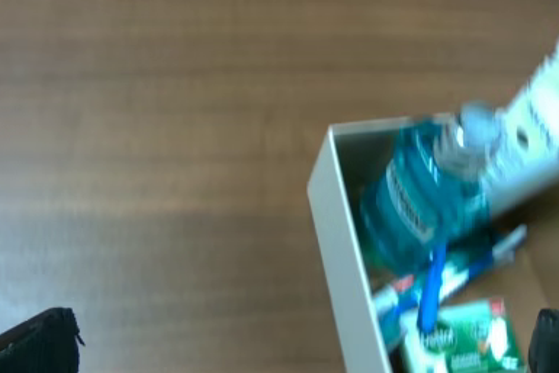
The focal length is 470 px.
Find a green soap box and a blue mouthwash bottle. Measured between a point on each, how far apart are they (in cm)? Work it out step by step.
Green soap box: at (459, 357), depth ≈ 33.4 cm
Blue mouthwash bottle: at (424, 205), depth ≈ 29.2 cm
Difference in the image plane ≈ 11.8 cm
Depth difference = 33.4 − 29.2 = 4.2 cm
Total distance = √(difference in the image plane² + depth difference²) = √(11.8² + 4.2²) = 12.5 cm
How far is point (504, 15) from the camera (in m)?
0.551
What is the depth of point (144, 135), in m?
0.413
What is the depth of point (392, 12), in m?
0.527
